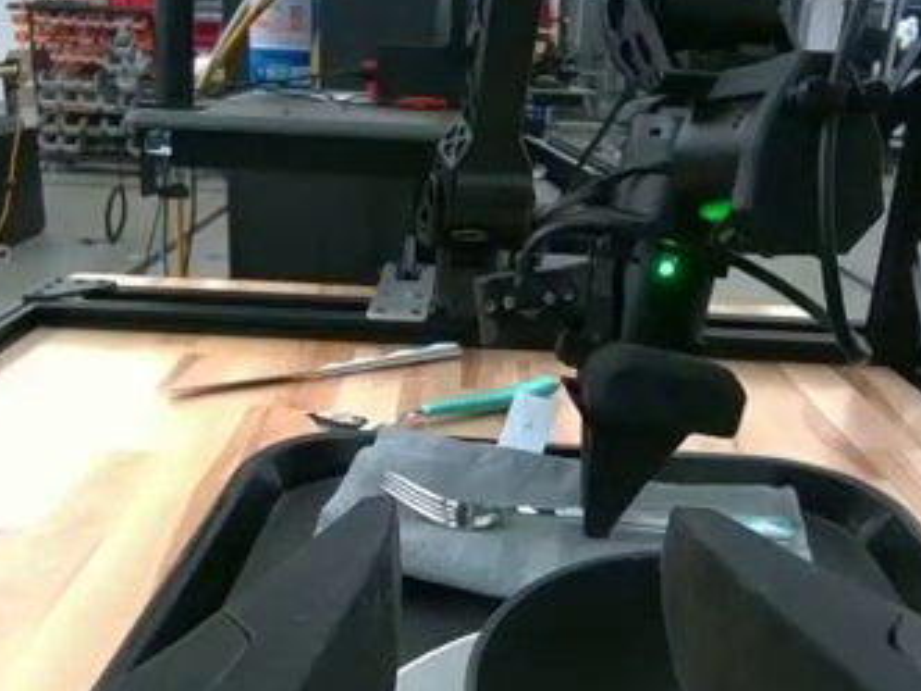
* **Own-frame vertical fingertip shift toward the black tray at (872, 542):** down
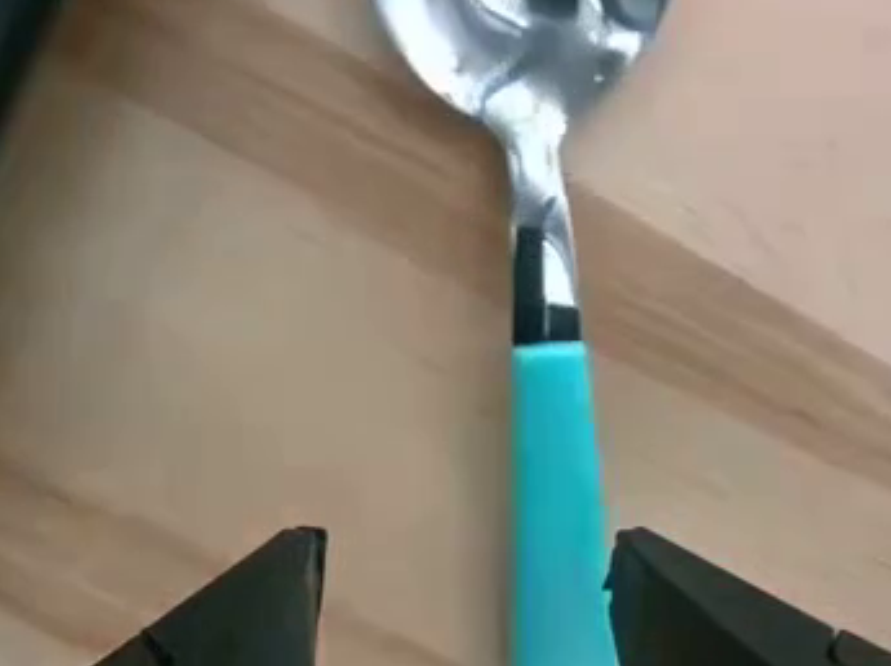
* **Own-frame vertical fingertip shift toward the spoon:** up
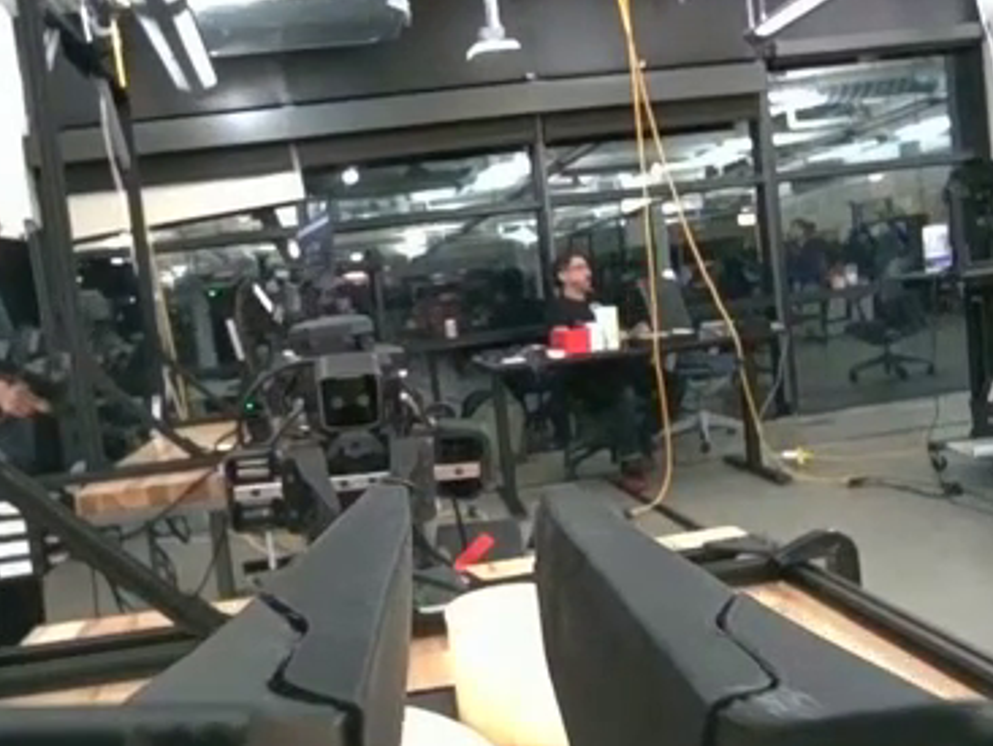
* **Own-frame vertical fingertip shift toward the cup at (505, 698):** down
